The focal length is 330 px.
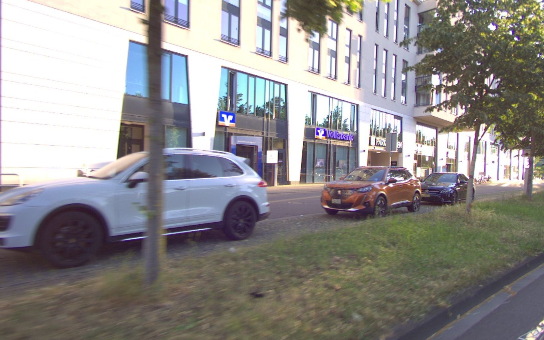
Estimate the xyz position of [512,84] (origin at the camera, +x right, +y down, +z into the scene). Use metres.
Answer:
(6.52, -2.23, 9.03)

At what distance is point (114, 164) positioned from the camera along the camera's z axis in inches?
241

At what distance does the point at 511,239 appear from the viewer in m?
6.53

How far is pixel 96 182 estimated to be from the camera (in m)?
4.70

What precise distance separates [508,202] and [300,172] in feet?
42.5

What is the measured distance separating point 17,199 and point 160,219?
1868mm

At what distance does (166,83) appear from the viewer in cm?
322

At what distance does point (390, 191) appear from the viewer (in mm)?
9633

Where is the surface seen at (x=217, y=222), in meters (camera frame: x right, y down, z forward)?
(-0.99, 0.93, 5.95)

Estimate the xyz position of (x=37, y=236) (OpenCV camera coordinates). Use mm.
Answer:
(-3174, 867, 4355)

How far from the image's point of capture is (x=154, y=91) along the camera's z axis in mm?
3145

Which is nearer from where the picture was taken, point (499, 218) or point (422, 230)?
point (422, 230)

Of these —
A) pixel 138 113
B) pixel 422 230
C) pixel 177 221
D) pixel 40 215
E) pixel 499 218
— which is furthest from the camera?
pixel 138 113

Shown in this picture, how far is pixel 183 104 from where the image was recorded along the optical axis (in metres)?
17.6

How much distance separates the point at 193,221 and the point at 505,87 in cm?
931

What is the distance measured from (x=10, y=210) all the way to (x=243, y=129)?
1686 cm

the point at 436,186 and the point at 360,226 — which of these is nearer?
the point at 360,226

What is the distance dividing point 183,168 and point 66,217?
1898 millimetres

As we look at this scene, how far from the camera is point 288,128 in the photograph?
23314mm

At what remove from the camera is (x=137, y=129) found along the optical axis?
18701mm

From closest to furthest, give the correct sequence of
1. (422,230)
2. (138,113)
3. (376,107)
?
(422,230) < (138,113) < (376,107)

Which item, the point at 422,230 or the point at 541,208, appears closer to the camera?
the point at 422,230

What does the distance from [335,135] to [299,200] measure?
47.2 feet
